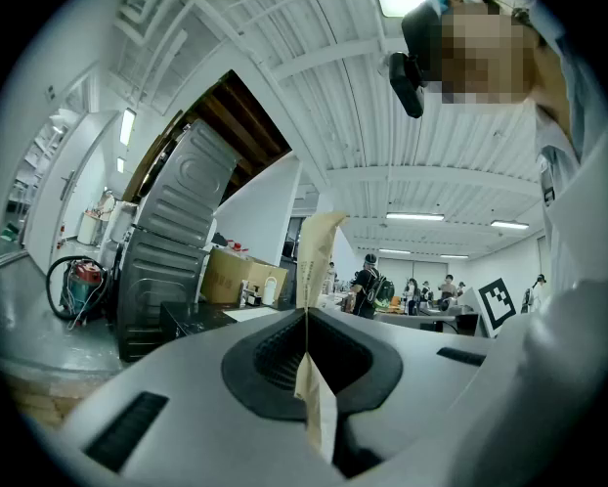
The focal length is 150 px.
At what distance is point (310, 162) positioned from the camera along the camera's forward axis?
1.956m

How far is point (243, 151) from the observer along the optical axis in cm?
174.0

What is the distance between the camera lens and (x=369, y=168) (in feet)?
6.779

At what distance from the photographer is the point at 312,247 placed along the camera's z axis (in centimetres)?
11.4

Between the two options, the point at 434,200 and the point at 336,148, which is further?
the point at 434,200

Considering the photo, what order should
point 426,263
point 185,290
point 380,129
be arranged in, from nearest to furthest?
point 185,290
point 380,129
point 426,263

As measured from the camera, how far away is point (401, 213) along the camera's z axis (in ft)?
8.301

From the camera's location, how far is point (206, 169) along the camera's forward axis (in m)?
0.872

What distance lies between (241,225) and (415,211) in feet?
11.911

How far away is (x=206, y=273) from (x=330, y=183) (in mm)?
2318

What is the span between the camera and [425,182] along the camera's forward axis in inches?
78.43

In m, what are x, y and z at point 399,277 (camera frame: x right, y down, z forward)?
(3.394, 1.227, 4.689)

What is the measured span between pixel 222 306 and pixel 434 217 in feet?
11.072

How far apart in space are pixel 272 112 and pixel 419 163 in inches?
84.11

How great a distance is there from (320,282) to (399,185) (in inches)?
117.24

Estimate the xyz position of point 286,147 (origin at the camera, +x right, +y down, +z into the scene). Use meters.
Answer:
(-0.248, -1.398, 1.892)

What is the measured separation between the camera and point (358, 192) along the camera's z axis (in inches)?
111.42

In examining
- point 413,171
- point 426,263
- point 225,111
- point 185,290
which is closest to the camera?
point 185,290

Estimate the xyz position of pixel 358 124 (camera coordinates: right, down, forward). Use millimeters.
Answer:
(664, -1440, 1428)

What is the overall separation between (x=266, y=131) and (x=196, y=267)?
1.748m

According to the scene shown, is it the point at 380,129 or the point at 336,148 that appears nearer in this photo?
the point at 380,129

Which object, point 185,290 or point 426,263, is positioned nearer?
point 185,290

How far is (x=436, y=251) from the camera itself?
375.4cm
